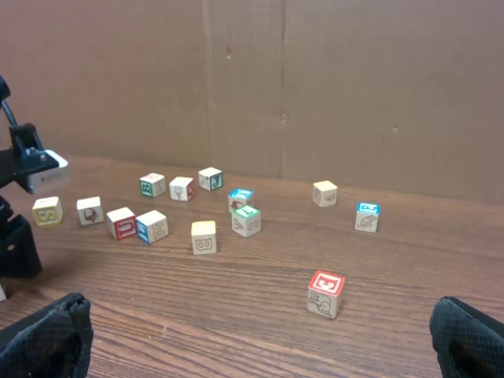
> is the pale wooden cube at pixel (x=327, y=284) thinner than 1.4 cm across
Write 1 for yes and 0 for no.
0
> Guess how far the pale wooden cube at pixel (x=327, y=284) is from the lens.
Roughly 33.5 cm
